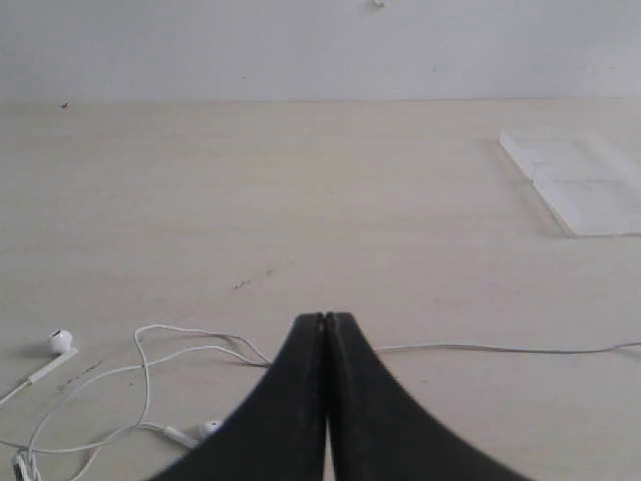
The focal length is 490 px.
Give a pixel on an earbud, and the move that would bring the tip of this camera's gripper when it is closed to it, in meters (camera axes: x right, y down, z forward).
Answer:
(60, 341), offset (-0.172, 0.049, 0.208)

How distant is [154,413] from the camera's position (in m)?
0.292

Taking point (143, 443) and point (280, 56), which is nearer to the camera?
point (143, 443)

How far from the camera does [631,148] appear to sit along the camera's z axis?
0.583 m

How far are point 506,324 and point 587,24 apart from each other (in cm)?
49.3

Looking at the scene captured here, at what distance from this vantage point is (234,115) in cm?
63.5

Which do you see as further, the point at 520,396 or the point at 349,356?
the point at 520,396

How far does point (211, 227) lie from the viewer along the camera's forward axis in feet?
1.443

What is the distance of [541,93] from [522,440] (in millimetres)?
557

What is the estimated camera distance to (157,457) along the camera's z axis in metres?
0.271

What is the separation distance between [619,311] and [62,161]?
53.7 cm

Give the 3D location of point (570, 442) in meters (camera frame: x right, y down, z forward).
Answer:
(0.143, 0.127, 0.283)

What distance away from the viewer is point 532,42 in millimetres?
661

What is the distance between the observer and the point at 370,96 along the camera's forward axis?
2.253ft

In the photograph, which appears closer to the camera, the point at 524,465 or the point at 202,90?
the point at 524,465

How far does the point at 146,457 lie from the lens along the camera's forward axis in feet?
0.889

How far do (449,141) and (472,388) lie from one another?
13.60 inches

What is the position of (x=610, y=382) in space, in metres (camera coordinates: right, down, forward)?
(0.186, 0.104, 0.317)
